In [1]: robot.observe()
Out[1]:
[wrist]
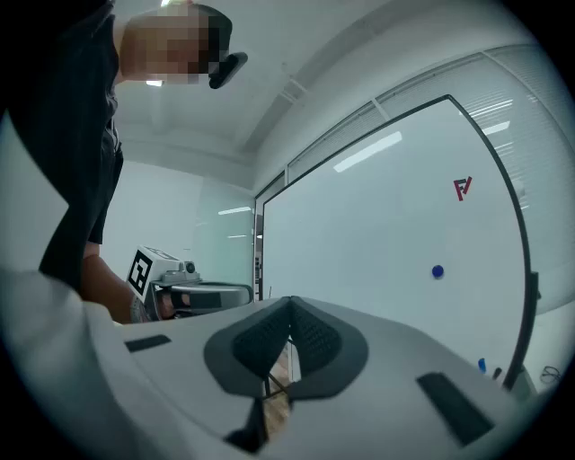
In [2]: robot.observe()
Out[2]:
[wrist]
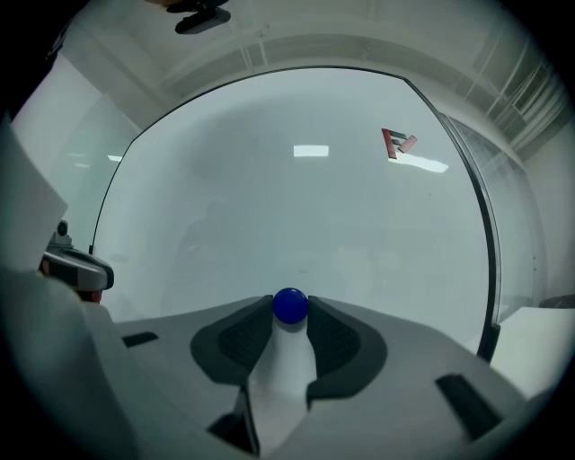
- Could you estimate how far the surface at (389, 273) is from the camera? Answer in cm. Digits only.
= 10.1
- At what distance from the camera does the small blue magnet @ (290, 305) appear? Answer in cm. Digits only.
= 10.1
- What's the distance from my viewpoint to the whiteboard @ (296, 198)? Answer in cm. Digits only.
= 13.6
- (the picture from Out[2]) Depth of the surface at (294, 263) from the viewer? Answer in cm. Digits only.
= 12.0
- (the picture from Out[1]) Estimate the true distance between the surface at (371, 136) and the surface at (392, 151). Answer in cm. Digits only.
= 12.0
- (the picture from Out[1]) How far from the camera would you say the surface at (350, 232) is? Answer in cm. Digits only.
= 46.8
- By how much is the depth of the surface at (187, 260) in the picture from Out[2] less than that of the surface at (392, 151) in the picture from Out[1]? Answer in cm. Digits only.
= 21.8
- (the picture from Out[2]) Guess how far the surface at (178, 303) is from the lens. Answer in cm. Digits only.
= 12.9
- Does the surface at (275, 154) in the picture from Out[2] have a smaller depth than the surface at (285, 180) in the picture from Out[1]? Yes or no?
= Yes
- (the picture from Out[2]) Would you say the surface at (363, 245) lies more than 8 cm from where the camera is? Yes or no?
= Yes
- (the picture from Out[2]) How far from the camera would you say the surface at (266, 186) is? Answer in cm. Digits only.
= 14.7
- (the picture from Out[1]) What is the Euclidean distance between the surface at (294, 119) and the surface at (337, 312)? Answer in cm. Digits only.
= 227.1
